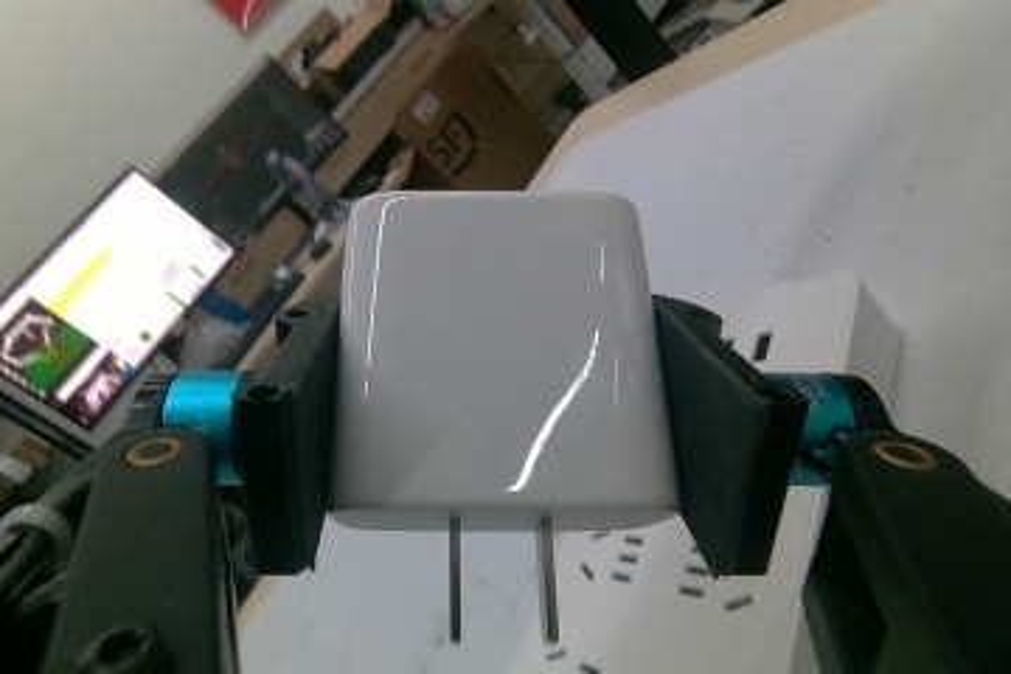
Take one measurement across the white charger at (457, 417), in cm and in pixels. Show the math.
Actual span ~ 4.8 cm
Edges: (338, 417), (666, 417)
Apparent span = 666 - 338 = 328 px
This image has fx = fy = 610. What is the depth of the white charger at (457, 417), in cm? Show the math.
Distance from the camera = focal length * actual span / apparent span = 610 * 4.8 / 328 = 8.9 cm
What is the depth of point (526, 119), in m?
2.798
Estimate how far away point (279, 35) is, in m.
3.301
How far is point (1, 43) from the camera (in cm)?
280.0
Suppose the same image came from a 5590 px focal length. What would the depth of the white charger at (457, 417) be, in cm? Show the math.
Distance from the camera = focal length * actual span / apparent span = 5590 * 4.8 / 328 = 81.8 cm
